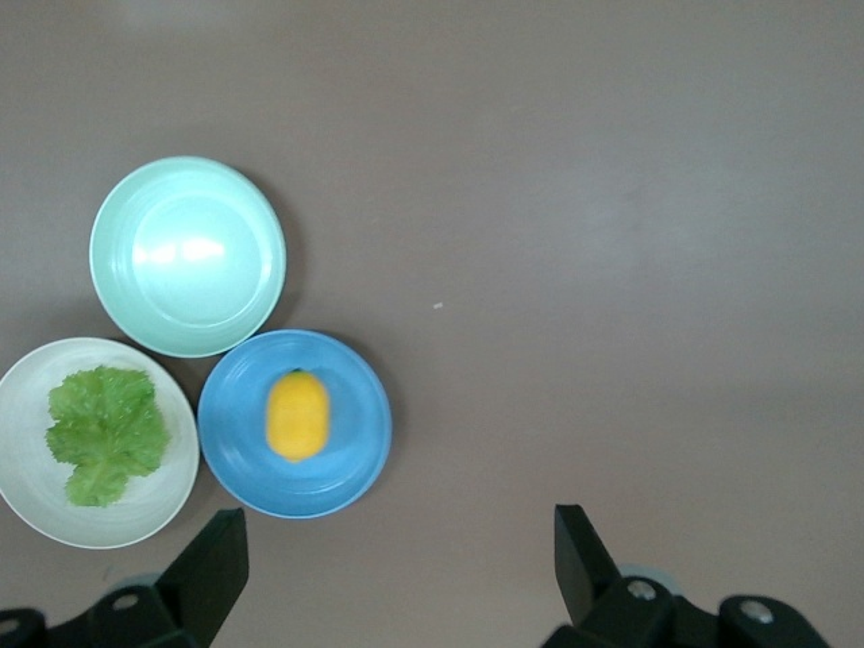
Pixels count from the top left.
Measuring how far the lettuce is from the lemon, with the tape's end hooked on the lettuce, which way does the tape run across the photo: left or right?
right

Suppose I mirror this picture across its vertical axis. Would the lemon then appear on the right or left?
right

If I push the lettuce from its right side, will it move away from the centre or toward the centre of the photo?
away from the centre

